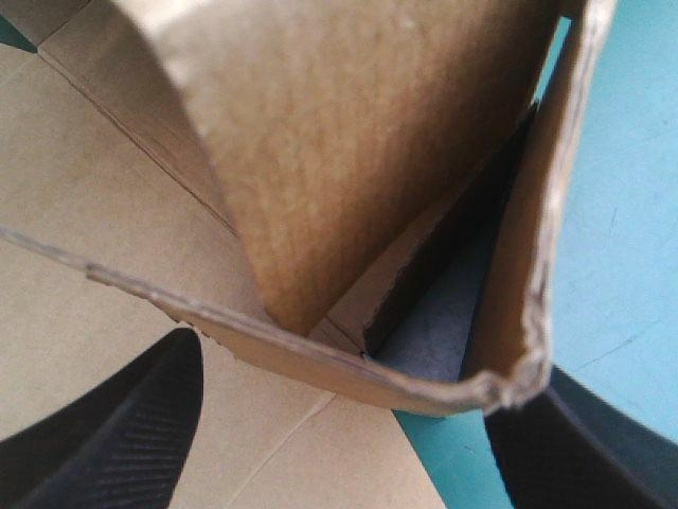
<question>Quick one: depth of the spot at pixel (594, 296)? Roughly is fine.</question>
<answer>231 mm</answer>
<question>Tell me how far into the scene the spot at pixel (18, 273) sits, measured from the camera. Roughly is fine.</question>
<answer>267 mm</answer>
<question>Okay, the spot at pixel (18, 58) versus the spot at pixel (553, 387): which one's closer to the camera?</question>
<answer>the spot at pixel (553, 387)</answer>
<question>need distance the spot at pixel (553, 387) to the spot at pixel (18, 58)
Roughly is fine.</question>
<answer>345 mm</answer>
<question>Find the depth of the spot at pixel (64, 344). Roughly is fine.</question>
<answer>251 mm</answer>
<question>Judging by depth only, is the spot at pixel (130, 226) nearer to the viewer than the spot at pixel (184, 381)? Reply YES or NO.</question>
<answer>NO</answer>
